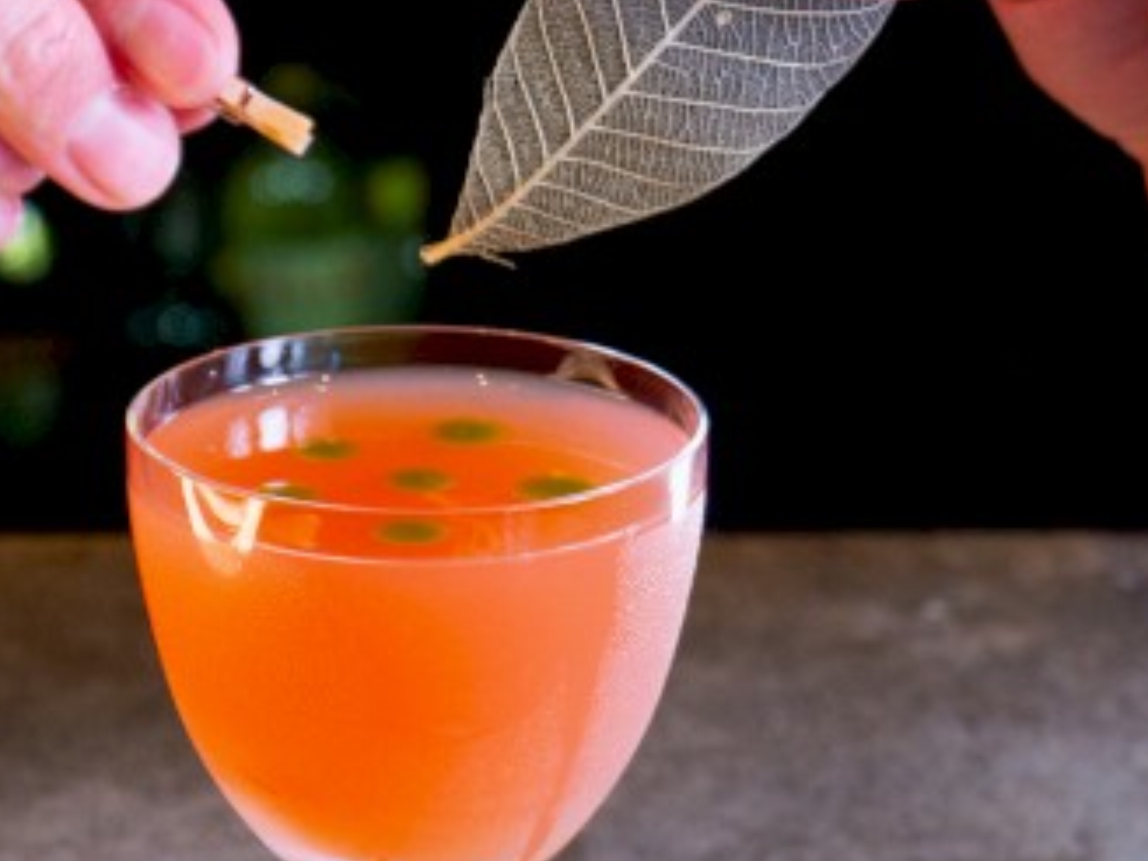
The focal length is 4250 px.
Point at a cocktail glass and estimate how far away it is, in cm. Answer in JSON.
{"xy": [411, 785], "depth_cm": 52.7}
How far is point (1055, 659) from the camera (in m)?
0.781
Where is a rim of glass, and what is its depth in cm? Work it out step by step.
Position in the image: (414, 351)
Edge pixels: (141, 393), (708, 407)
Apparent size = sqrt((708 - 141)^2 + (407 - 393)^2) = 567 px
True size ≈ 7.6 cm
Depth = focal length * true size / apparent size = 4250 * 7.6 / 567 = 57.0 cm
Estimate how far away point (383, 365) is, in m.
0.578
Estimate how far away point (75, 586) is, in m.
0.819
